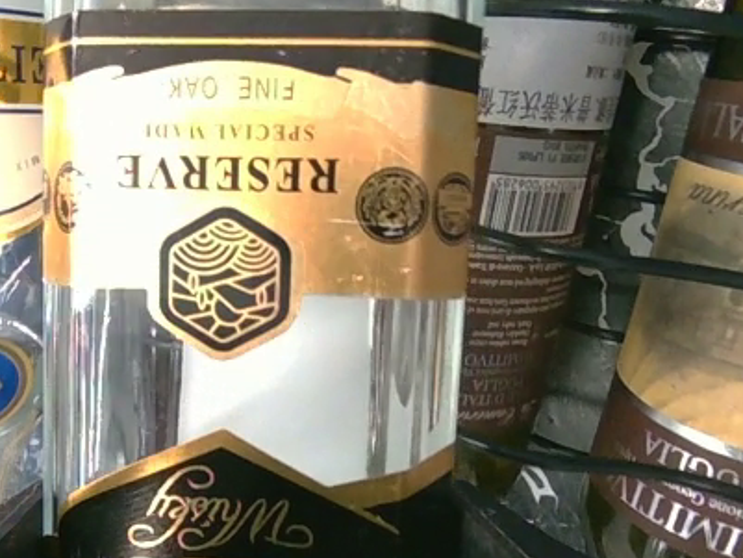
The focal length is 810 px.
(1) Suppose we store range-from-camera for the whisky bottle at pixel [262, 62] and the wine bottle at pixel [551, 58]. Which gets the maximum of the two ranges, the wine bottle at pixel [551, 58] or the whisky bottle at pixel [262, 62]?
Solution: the wine bottle
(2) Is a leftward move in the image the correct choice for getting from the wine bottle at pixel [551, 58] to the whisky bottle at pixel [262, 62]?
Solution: yes
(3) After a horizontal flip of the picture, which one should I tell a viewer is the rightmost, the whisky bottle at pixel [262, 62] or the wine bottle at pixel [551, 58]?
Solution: the whisky bottle
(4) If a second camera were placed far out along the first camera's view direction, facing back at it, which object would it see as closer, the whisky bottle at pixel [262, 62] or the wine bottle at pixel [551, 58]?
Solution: the wine bottle
